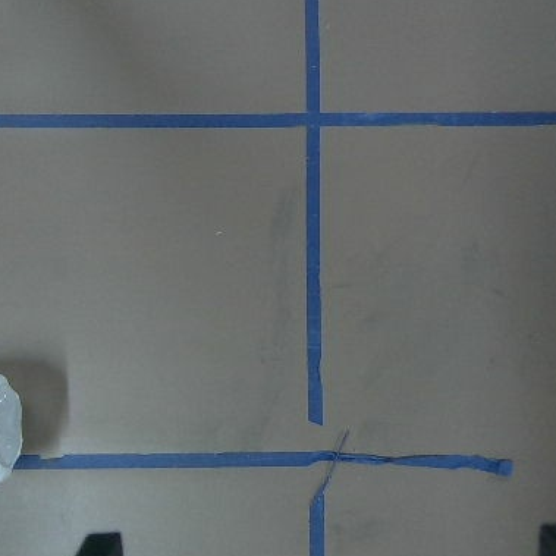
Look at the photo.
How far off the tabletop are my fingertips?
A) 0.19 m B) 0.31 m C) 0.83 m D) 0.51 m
B
